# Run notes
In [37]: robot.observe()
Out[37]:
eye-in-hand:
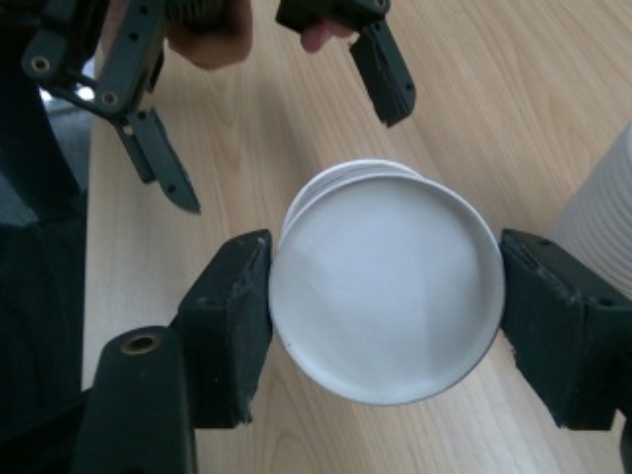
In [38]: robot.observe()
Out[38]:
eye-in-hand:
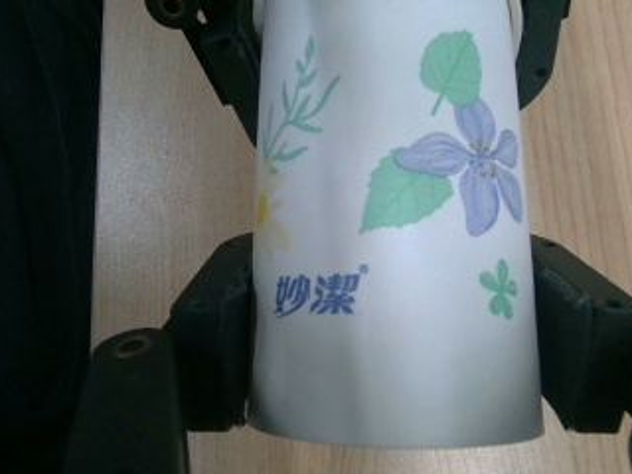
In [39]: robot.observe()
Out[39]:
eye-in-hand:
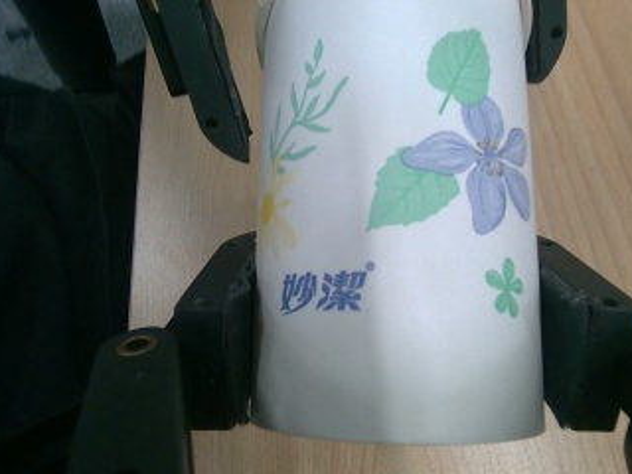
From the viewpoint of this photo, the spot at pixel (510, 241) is 6.7 cm away.
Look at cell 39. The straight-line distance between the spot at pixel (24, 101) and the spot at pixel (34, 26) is 18.8 cm.
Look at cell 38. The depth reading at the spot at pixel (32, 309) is 19.5 cm.
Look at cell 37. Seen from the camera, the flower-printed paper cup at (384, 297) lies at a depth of 9.1 cm.
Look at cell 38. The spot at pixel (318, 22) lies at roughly 6.5 cm from the camera.
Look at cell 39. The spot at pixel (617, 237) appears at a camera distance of 17.5 cm.
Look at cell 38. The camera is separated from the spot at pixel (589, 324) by 6.2 cm.
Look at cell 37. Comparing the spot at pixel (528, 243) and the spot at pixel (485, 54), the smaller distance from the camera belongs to the spot at pixel (528, 243).
